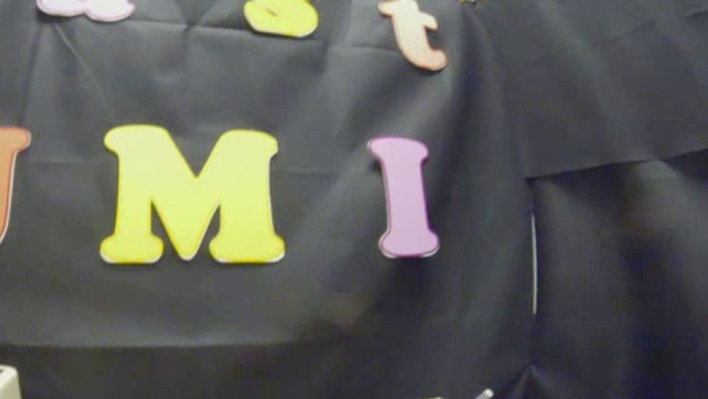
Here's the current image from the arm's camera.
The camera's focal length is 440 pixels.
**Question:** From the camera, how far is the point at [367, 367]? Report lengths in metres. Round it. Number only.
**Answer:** 0.85

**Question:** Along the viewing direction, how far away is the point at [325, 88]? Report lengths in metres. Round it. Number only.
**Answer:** 1.01

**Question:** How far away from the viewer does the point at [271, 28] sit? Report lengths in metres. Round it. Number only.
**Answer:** 0.99

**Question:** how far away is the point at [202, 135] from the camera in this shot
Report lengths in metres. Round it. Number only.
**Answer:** 0.83

